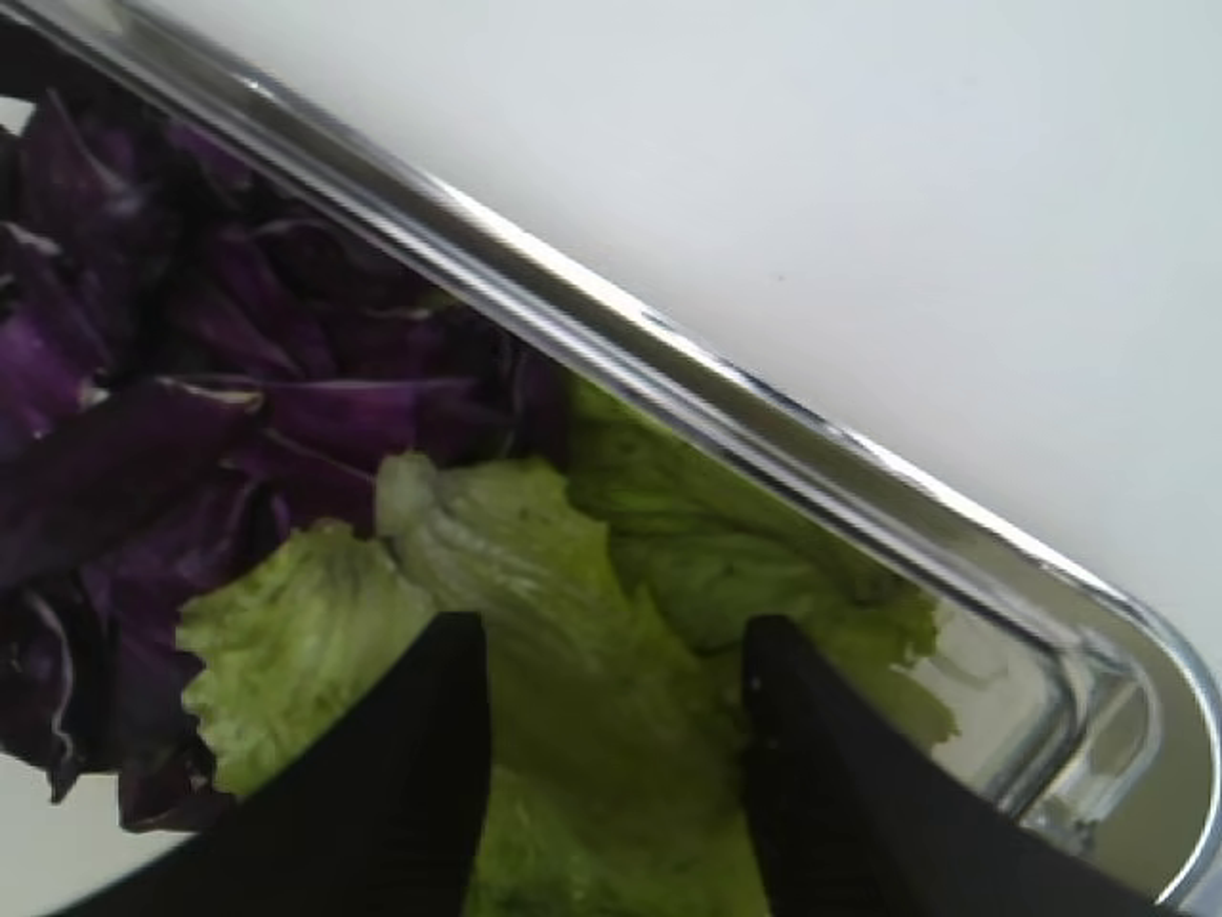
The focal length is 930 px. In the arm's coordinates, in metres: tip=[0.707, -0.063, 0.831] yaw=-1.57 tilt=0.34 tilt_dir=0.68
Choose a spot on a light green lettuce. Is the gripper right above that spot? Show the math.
Light green lettuce: pixel (575, 572)
Where the gripper would land: (618, 681)
Offset right in the picture ≈ -0.006 m
Offset up in the picture ≈ 0.014 m
Picture right, in the arm's axes = (cos(yaw), sin(yaw)) = (cos(-1.57), sin(-1.57)) = (0.001, -1.000)
Picture up, in the arm's axes = (-sin(yaw), cos(yaw)) = (1.000, 0.001)
Move = offset right · picture right + offset up · picture up = -0.006 · (0.001, -1.000) + 0.014 · (1.000, 0.001) = (0.014, 0.006) m
Goal = tip + move = (0.707, -0.063) + (0.014, 0.006) = (0.721, -0.057) m
Length of the move = √(0.014² + 0.006²) = 0.015 m
Lined up (within 0.02 m)? 0.015 < 0.02, so yes
